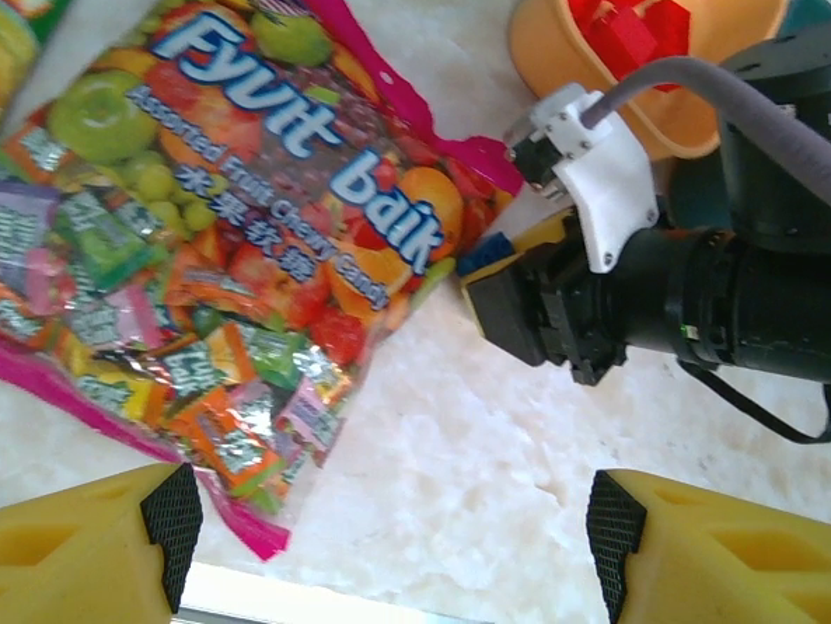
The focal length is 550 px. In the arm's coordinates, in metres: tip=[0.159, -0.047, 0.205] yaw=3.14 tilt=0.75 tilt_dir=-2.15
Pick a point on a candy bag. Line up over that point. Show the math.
Candy bag: at (285, 181)
Where the gripper would land: (223, 422)
Gap right in the picture: about 0.018 m
Gap up in the picture: about 0.104 m
Picture right, in the arm's axes = (cos(yaw), sin(yaw)) = (cos(3.14), sin(3.14)) = (-1.000, 0.002)
Picture up, in the arm's axes = (-sin(yaw), cos(yaw)) = (-0.002, -1.000)
Move = gap right * picture right + gap up * picture up = 0.018 * (-1.000, 0.002) + 0.104 * (-0.002, -1.000) = (-0.018, -0.104) m
Target = tip + move = (0.159, -0.047) + (-0.018, -0.104) = (0.141, -0.151) m
Length of the move = sqrt((-0.018)^2 + (-0.104)^2) = 0.106 m
Lined up before the move (within 0.02 m)? 0.106 >= 0.02, so no
